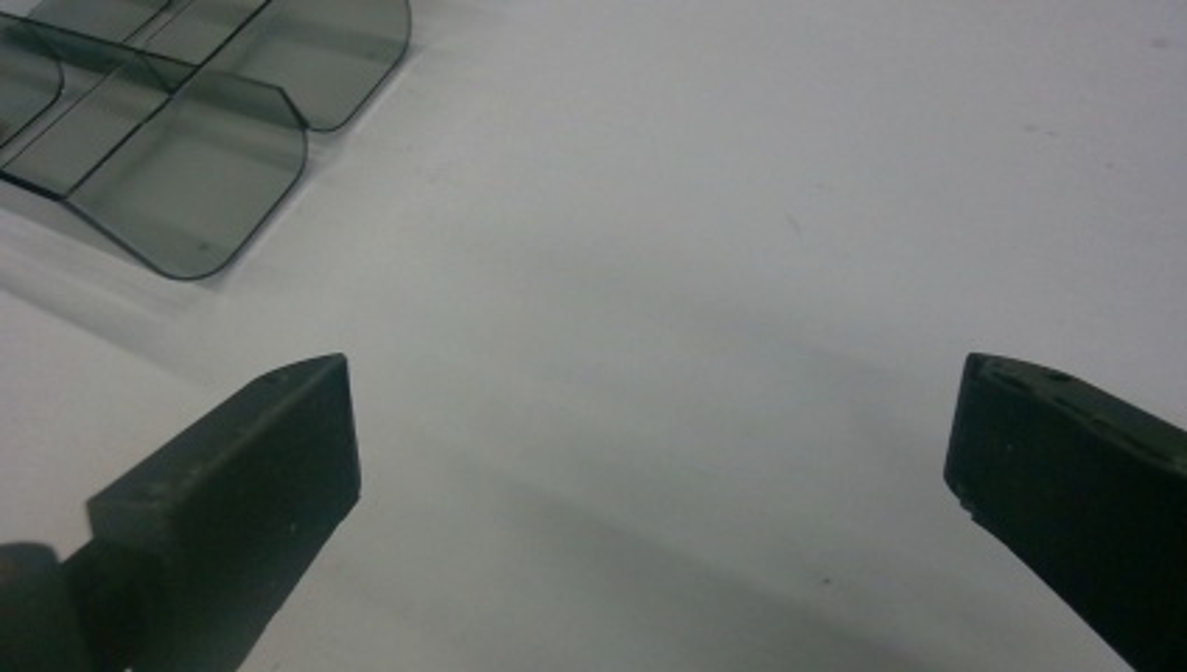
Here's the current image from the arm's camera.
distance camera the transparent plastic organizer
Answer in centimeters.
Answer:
21
